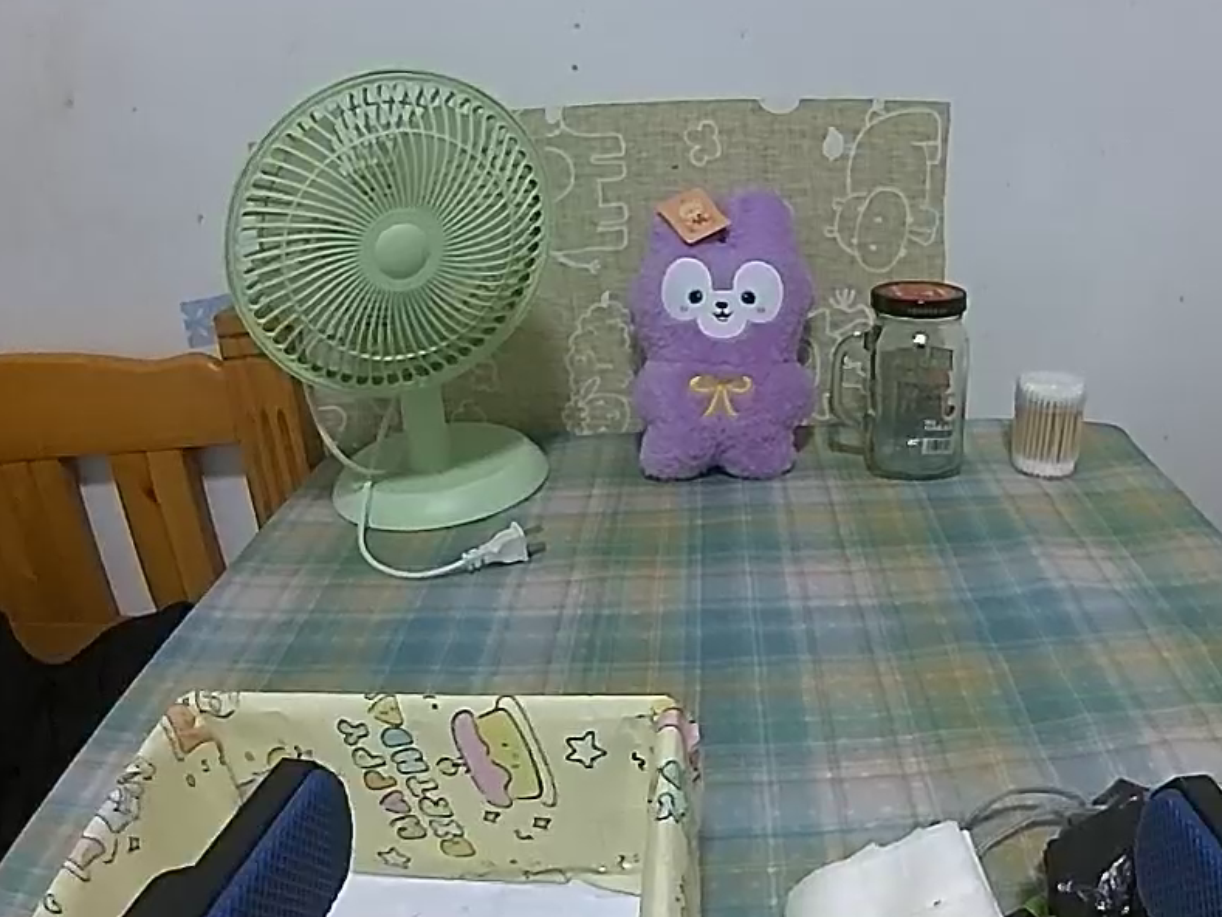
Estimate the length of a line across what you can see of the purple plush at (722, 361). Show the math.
Real span ≈ 18.0 cm
Edges: (719, 235), (726, 468)
Span in the image = sqrt((726 - 719)^2 + (468 - 235)^2) = 233 px
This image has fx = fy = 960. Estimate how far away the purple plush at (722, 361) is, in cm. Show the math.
Depth = focal length * real span / span in the image = 960 * 18.0 / 233 = 74.2 cm
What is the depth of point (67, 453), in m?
0.780
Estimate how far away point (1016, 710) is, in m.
0.461
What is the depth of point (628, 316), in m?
0.792
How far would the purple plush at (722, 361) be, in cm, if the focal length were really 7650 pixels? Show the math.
Depth = focal length * real span / span in the image = 7650 * 18.0 / 233 = 591.0 cm
